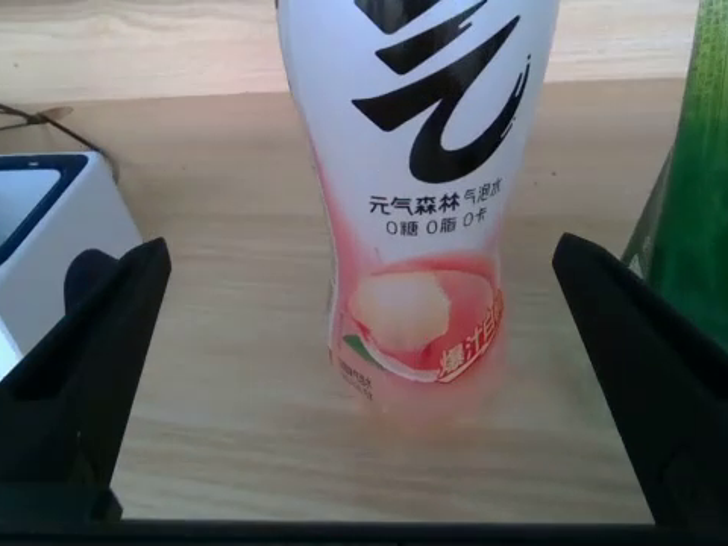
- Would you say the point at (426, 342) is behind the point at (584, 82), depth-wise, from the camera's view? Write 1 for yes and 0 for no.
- 0
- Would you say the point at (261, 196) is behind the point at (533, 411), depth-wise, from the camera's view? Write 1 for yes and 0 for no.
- 1
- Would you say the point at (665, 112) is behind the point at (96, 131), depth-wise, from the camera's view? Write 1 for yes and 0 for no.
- 0
